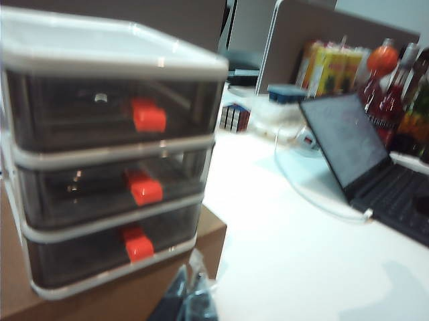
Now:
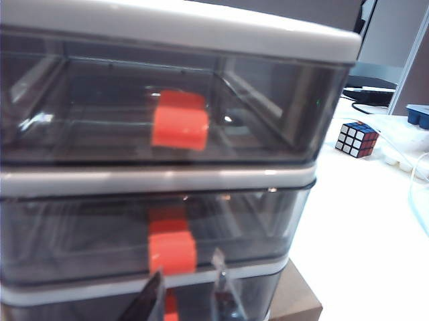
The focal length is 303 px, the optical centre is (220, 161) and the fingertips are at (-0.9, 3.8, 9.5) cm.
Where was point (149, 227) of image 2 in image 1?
[127, 181]
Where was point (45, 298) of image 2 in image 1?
[68, 235]
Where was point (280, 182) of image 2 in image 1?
[196, 146]
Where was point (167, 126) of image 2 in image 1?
[143, 119]
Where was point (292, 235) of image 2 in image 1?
[205, 178]
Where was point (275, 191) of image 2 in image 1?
[193, 152]
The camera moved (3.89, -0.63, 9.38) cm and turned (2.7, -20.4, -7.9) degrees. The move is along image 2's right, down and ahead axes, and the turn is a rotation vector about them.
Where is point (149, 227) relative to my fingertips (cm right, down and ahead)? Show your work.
In image 1: (127, 181)
Lens distortion: small
Without the rotation = (127, 181) rotated by (-2.7, 20.4, 7.9) degrees = (234, 189)
Parallax in x = 234 - 149 = 85 px
Pixels from centre = 234 - 220 = 14 px
Depth = (focal length * move right - pixels from centre * move ahead) / parallax = (303 * 3.89 - 14 * 9.38) / 85 = (1178.67 - 131.32) / 85 = 1047.35 / 85 = 12.3 cm
Right of the camera = (x - centre x) * depth / focal length = (149 - 220) * 12.3 / 303 = -2.9 cm
Down from the camera = (y - centre y) * depth / focal length = (227 - 161) * 12.3 / 303 = 2.7 cm
From the fingertips = (right, down, depth) - fingertips = (-2.9, 2.7, 12.3) - (-0.9, 3.8, 9.5) = (-2.0, -1.1, 2.8) cm
Between the fingers? no
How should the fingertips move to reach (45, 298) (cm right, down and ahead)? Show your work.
In image 1: (68, 235)
Lens distortion: small
Without the rotation = (68, 235) rotated by (-2.7, 20.4, 7.9) degrees = (177, 229)
Parallax in x = 177 - 45 = 132 px
Pixels from centre = 177 - 220 = -43 px
Depth = (focal length * move right - pixels from centre * move ahead) / parallax = (303 * 3.89 - (-43) * 9.38) / 132 = (1178.67 - (-403.34)) / 132 = 1582.01 / 132 = 12.0 cm
Right of the camera = (x - centre x) * depth / focal length = (45 - 220) * 12.0 / 303 = -6.9 cm
Down from the camera = (y - centre y) * depth / focal length = (298 - 161) * 12.0 / 303 = 5.4 cm
From the fingertips = (right, down, depth) - fingertips = (-6.9, 5.4, 12.0) - (-0.9, 3.8, 9.5) = (-6.0, 1.6, 2.5) cm
Between the fingers? no
